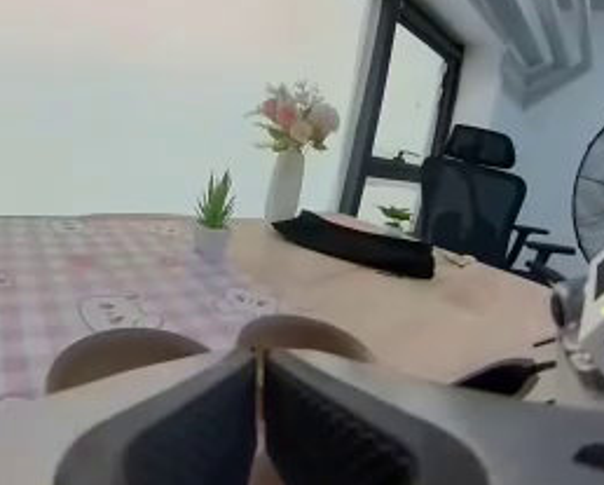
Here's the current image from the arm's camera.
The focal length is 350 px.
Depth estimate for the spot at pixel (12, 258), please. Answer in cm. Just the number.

36.4

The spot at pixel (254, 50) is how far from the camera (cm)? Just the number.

110.4

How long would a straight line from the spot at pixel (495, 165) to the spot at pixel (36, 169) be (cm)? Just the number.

186.8

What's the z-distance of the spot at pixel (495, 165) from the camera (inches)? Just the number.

63.6

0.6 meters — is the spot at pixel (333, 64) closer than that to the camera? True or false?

false

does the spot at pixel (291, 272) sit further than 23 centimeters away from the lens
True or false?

true

